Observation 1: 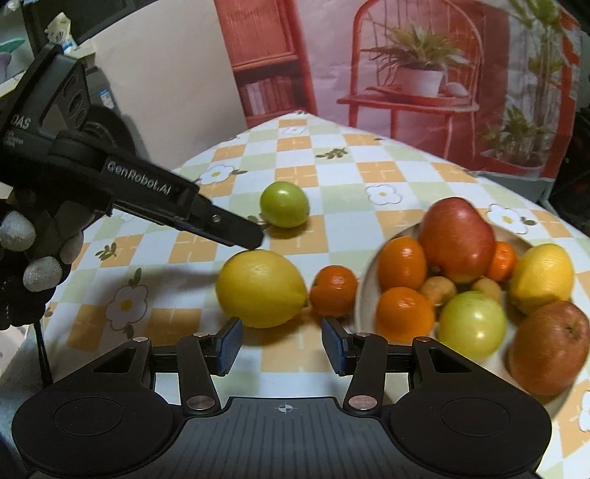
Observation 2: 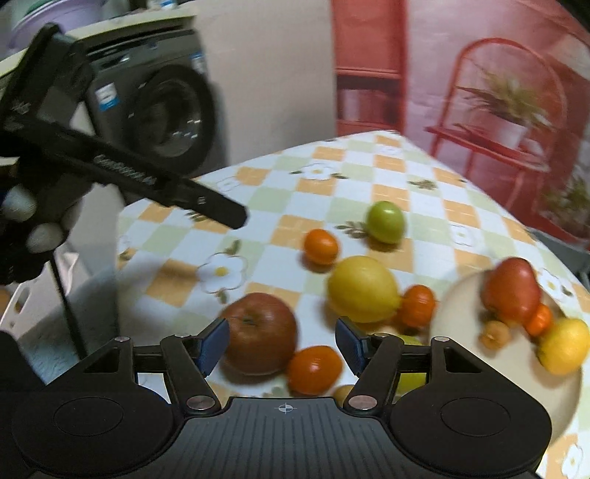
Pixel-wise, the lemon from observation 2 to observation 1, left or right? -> left
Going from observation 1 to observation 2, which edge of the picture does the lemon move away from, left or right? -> left
